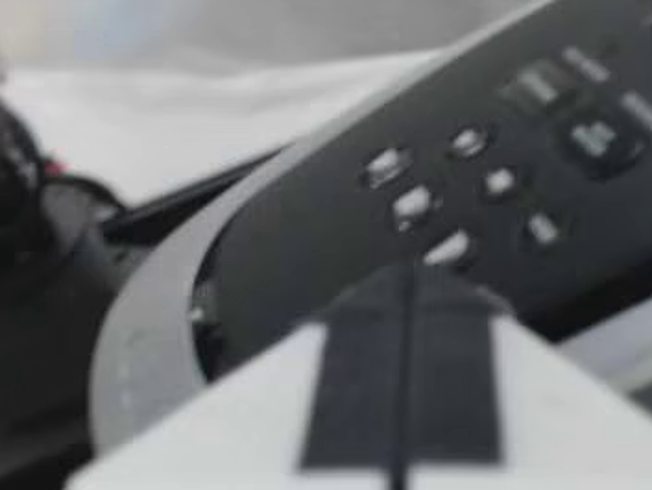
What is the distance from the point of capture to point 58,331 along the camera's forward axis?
1.779 feet

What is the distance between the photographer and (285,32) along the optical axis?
91.0cm

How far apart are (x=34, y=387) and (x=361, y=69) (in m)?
0.39

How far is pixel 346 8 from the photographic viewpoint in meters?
0.89

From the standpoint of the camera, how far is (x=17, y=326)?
0.54 m

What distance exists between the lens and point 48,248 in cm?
53.5

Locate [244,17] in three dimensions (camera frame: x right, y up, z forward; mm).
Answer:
(-61, 171, 905)

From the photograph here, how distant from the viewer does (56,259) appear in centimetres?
53.1

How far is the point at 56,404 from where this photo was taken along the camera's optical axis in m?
0.56

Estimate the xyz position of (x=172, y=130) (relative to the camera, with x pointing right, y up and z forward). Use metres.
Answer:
(-0.109, 0.082, 0.858)

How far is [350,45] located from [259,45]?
0.229ft

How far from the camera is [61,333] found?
1.783 ft

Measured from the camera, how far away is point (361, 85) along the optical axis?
83.7cm

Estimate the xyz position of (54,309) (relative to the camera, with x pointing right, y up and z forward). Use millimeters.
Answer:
(-122, -29, 537)
